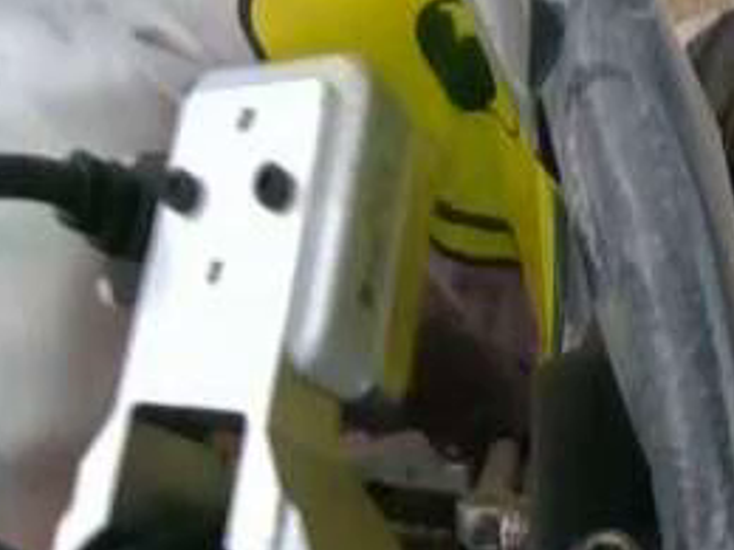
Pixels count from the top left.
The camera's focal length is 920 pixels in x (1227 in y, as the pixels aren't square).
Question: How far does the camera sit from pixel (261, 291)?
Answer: 13.8 centimeters

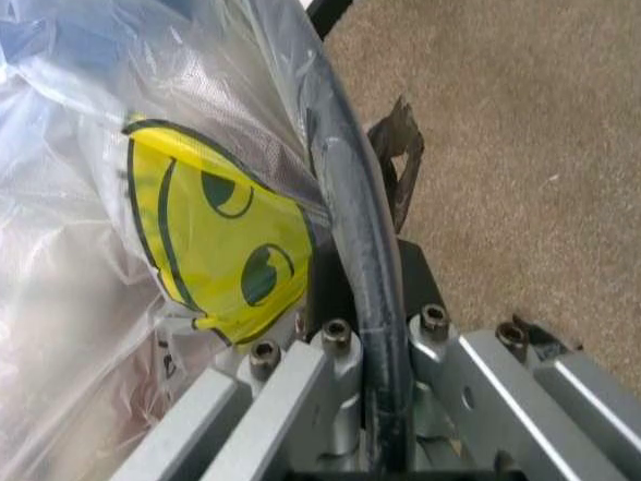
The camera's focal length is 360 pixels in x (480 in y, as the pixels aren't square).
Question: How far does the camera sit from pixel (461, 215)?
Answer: 40.2 centimeters

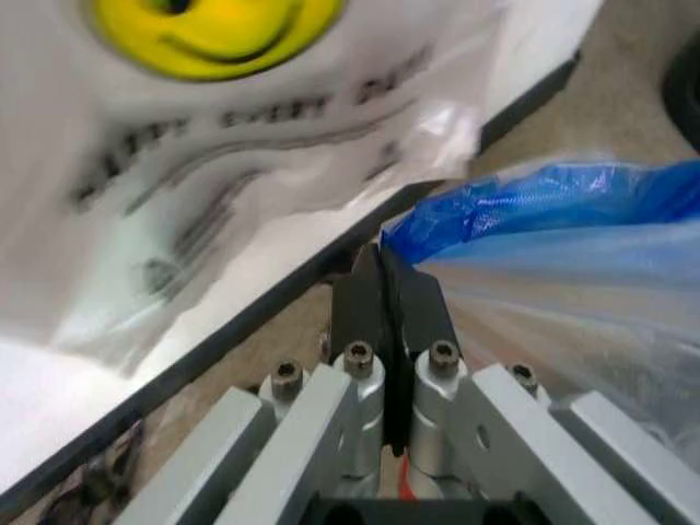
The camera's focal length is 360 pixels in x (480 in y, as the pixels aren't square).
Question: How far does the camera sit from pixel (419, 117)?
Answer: 26.2 centimeters

